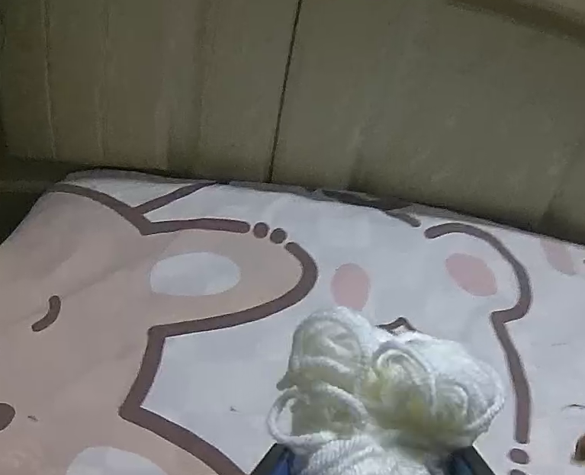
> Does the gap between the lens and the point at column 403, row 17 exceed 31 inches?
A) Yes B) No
B
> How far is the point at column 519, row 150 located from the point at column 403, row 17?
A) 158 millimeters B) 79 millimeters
A
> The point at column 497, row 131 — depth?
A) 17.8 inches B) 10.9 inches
A
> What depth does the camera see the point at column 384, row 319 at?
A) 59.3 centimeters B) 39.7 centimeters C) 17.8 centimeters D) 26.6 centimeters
B
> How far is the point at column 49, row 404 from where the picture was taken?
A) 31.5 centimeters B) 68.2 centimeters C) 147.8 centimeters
A
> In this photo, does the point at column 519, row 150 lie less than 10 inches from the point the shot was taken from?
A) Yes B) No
B
